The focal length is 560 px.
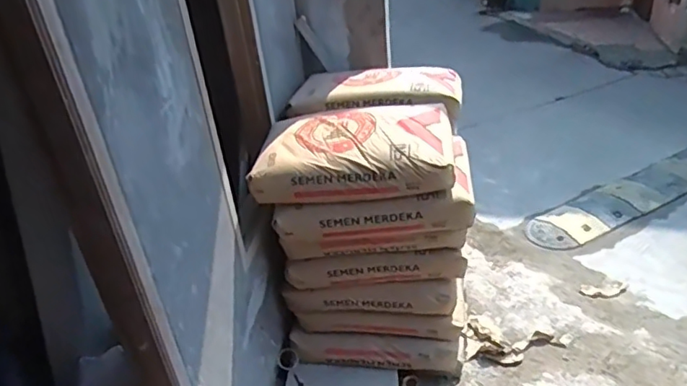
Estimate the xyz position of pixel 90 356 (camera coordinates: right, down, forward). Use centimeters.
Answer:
(-71.3, 46.4, 159.8)

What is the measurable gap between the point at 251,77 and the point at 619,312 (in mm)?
1851

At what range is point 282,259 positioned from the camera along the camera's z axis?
191.6cm

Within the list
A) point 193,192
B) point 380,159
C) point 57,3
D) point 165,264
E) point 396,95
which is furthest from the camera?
point 396,95

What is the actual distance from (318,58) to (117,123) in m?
1.368

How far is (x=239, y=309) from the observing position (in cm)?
163.7

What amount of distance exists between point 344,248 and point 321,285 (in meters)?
0.188

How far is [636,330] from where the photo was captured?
2.301 meters

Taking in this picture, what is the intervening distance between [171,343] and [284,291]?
70.5cm

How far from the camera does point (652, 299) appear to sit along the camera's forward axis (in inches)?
97.79

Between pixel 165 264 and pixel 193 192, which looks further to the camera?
pixel 193 192

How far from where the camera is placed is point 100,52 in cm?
98.8

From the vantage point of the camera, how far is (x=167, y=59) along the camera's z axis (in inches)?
49.19

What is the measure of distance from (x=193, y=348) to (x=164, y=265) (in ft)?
0.835

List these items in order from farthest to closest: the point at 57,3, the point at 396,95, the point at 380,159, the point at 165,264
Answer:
1. the point at 396,95
2. the point at 380,159
3. the point at 165,264
4. the point at 57,3

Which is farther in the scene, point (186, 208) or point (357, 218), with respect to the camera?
point (357, 218)

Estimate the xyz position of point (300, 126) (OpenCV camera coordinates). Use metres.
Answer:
(-0.132, -0.205, 1.792)

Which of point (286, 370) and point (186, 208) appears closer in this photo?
point (186, 208)

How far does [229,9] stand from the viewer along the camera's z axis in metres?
1.813

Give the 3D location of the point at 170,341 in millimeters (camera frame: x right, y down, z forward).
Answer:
(-380, 330, 1242)

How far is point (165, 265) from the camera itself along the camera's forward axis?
1.213m

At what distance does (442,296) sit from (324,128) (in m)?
0.669

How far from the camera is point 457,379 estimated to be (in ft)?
6.546
